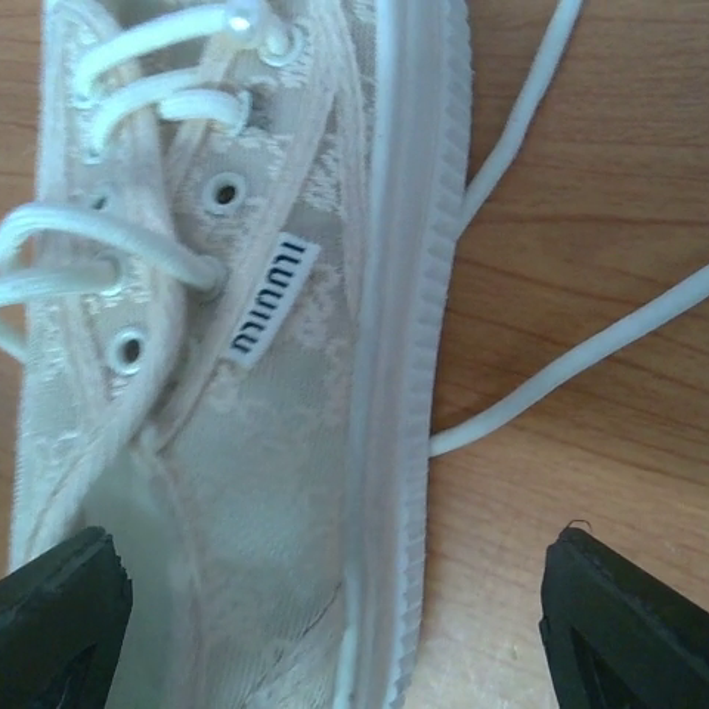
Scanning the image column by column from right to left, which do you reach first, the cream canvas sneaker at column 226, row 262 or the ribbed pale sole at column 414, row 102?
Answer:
the ribbed pale sole
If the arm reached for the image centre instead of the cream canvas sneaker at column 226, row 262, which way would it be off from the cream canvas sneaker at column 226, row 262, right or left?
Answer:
right
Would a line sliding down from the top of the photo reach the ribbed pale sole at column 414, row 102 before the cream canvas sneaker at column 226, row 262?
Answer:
yes
